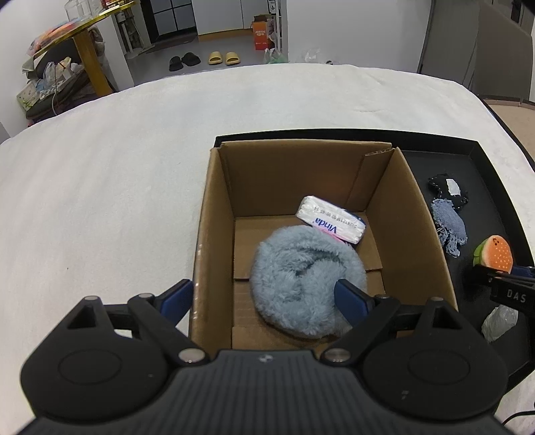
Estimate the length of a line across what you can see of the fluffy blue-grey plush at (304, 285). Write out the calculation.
Real span ≈ 6.9 cm
Opposite edges: (285, 330), (327, 234)
Span in the image = √((327 - 285)² + (330 - 234)²) = 105 px
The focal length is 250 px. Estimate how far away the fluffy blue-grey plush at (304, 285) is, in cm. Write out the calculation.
Distance from the camera = focal length · real span / span in the image = 250 · 6.9 / 105 = 16.4 cm
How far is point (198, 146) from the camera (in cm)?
35.2
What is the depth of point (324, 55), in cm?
121.2
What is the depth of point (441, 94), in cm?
42.4
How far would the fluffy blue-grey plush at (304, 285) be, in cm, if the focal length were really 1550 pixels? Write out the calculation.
Distance from the camera = focal length · real span / span in the image = 1550 · 6.9 / 105 = 101.9 cm
